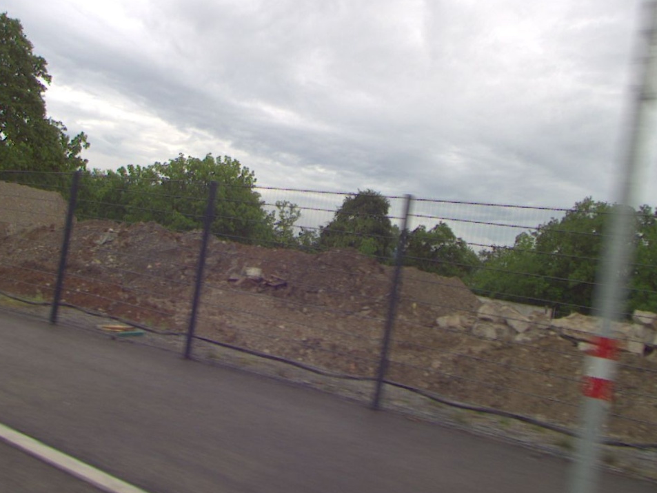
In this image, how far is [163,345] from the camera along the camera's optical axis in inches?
346

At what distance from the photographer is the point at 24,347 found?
7.27 meters

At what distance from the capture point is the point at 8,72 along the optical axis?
6270cm

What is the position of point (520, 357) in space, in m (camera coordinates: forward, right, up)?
(15.94, 4.31, -2.43)

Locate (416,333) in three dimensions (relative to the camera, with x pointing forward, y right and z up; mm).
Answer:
(20490, 2569, -2487)

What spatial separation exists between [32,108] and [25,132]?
10.5ft

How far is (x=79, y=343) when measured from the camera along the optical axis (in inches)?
319

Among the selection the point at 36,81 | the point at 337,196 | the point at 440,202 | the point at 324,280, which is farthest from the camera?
the point at 36,81

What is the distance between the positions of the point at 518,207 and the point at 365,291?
1722cm

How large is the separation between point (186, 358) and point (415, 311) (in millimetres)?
15351

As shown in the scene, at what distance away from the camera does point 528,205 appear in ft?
20.7

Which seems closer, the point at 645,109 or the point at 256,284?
the point at 645,109

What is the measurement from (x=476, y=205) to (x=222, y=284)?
18.5 m

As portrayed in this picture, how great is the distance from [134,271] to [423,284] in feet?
36.5

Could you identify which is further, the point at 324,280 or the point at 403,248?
the point at 324,280

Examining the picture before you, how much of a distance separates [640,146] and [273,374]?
5.49 meters

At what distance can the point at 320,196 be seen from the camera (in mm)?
7316

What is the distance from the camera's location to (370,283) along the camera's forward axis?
79.4 ft

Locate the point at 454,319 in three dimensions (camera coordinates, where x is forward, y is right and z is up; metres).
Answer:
(21.77, 3.88, -2.20)

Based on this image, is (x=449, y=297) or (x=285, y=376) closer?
(x=285, y=376)

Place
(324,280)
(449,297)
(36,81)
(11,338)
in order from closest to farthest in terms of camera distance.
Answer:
1. (11,338)
2. (324,280)
3. (449,297)
4. (36,81)

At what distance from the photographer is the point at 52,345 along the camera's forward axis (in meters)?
7.63

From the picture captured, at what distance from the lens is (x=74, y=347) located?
302 inches
